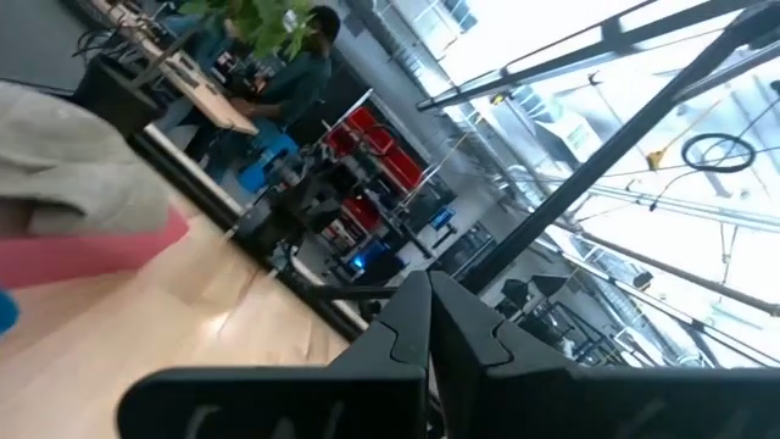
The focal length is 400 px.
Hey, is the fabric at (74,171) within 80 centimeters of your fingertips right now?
Yes

